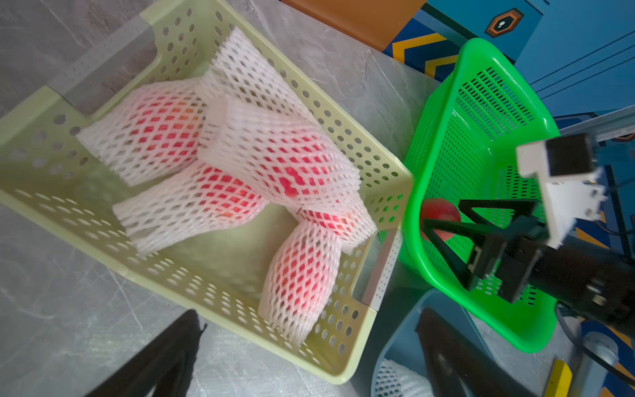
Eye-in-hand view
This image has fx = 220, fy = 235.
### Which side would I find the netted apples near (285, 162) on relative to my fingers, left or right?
Left.

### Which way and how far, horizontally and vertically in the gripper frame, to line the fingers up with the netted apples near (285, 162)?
Left 0.018 meters / up 0.037 meters.

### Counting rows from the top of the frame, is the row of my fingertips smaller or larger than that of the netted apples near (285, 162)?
Larger.

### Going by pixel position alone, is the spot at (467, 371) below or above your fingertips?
Below.

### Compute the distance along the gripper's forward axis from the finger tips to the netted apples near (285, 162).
About 0.085 meters.

